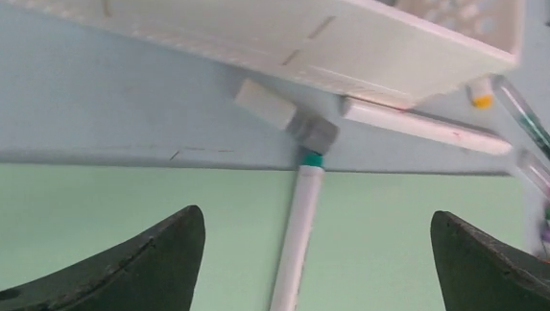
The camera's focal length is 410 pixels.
Q1. Range to the spot at pixel x=388, y=299? In inches, please. Round it. Just the number.
A1. 9

Q2. depth of the spot at pixel x=35, y=239
In inches, please. Round it. Just the number.
A2. 7

Q3. Estimate how far from the lens the spot at pixel x=13, y=98 is. In inches, please. Round it. Just the number.
A3. 7

Q4. The spot at pixel x=345, y=32 is how far from the camera? In inches, please. Round it. Just the number.
A4. 6

Q5. Less than 10 in from the camera: is that where the spot at pixel x=137, y=1 is? (yes/no)
A5. yes

